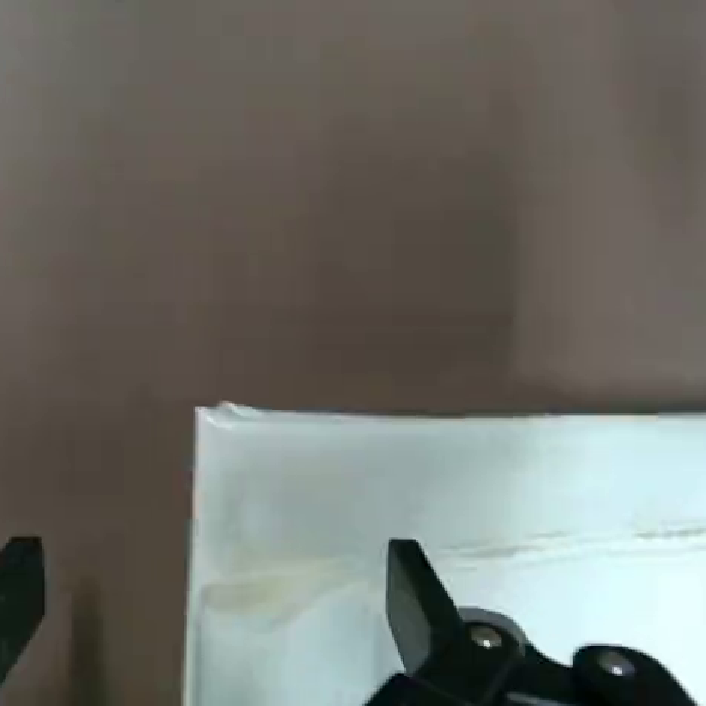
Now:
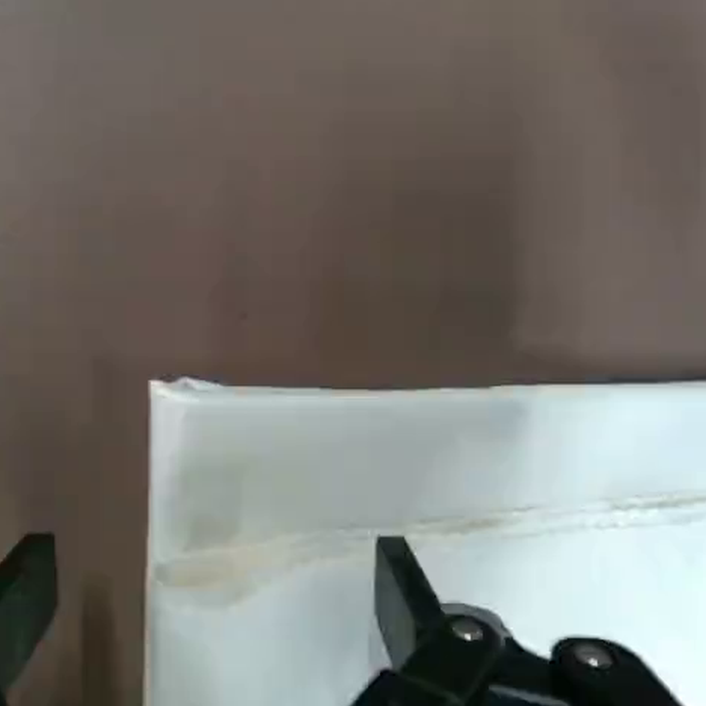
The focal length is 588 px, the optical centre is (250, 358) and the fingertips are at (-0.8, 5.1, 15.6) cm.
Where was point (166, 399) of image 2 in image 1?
[211, 424]
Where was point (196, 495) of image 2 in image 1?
[236, 519]
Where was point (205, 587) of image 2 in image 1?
[246, 607]
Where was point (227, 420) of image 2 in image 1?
[262, 445]
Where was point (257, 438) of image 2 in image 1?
[290, 463]
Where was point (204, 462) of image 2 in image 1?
[243, 486]
